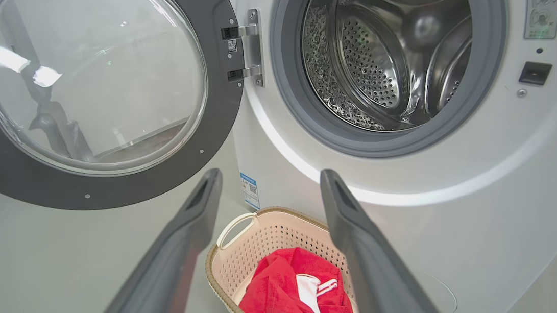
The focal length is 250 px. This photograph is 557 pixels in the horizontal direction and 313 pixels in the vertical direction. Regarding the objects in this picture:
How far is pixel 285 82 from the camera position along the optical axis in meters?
0.46

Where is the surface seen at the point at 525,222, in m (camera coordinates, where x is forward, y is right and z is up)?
(0.296, 0.283, -0.076)

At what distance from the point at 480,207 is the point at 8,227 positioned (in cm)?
115.2

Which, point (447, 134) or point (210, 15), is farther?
point (210, 15)

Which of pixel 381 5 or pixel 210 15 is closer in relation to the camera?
pixel 210 15

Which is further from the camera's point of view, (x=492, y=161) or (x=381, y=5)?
(x=381, y=5)

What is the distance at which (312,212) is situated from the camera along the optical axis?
536 millimetres

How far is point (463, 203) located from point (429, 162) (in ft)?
0.21

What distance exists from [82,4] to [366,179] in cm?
46.5

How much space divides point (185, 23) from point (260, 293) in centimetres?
43.3

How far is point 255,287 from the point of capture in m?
0.42

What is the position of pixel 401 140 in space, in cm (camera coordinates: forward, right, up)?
(36.3, 17.2, 2.2)

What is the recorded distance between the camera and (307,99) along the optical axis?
0.50m

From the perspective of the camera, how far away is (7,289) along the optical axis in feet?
1.70

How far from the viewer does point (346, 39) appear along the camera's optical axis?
27.45 inches

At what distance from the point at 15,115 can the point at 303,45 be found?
0.45 metres

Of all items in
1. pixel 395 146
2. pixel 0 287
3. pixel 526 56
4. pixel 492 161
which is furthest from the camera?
pixel 0 287

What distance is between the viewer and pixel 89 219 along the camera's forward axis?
0.71m

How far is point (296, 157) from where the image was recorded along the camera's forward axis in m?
0.52

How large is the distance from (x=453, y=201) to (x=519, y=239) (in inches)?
3.12

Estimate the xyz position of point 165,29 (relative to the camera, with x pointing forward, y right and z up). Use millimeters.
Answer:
(323, -153, 171)

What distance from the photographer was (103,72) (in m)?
0.30

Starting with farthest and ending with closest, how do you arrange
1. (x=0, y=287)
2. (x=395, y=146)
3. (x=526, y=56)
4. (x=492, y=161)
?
(x=0, y=287)
(x=395, y=146)
(x=492, y=161)
(x=526, y=56)
